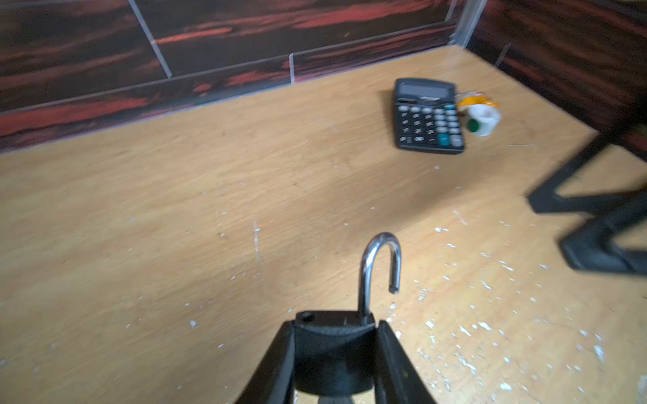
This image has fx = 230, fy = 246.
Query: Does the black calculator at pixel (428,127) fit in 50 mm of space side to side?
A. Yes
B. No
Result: B.
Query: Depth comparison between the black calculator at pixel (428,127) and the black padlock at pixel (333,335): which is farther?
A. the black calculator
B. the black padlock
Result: A.
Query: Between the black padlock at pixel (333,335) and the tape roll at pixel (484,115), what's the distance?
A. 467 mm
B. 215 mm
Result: A.
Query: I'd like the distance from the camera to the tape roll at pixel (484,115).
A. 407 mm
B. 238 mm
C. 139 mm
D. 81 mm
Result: A.
